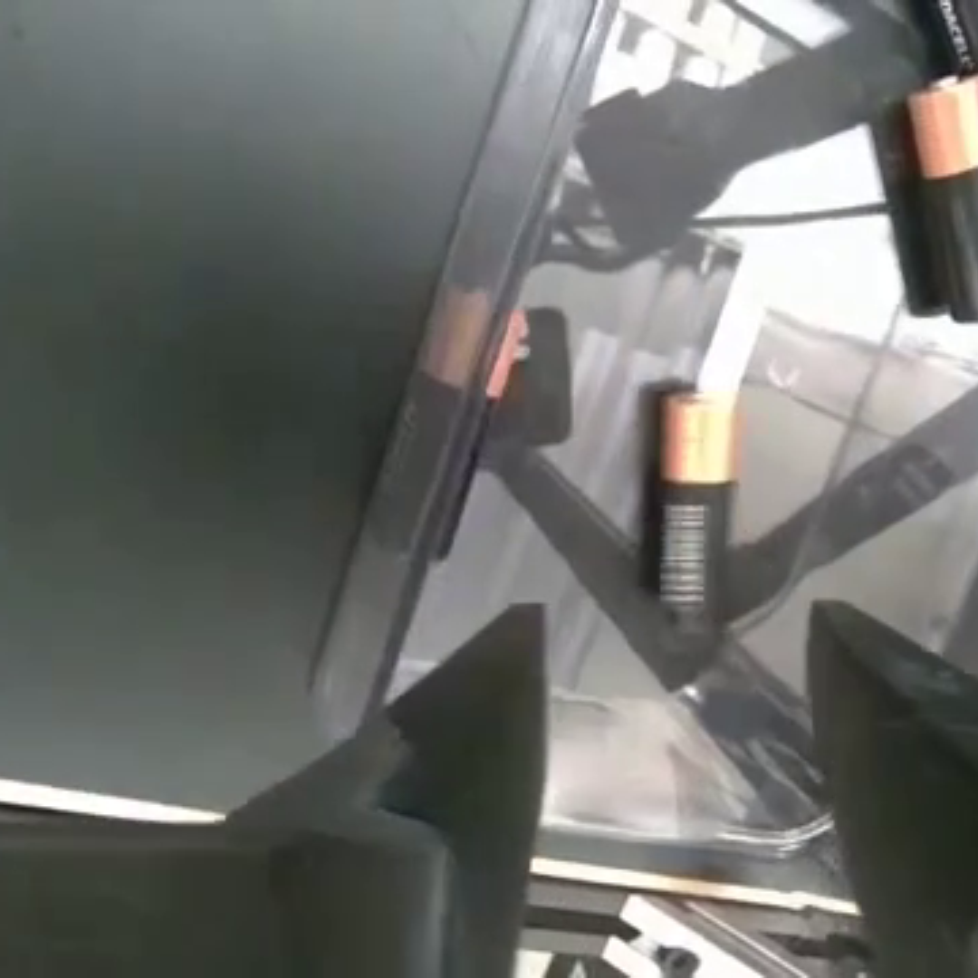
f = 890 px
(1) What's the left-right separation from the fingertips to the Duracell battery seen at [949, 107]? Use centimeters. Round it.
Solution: It comes to 6 cm right.
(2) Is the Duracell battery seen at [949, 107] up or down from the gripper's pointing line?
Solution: Go up.
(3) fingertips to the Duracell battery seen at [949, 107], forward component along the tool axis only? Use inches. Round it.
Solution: I'd say 4 in.
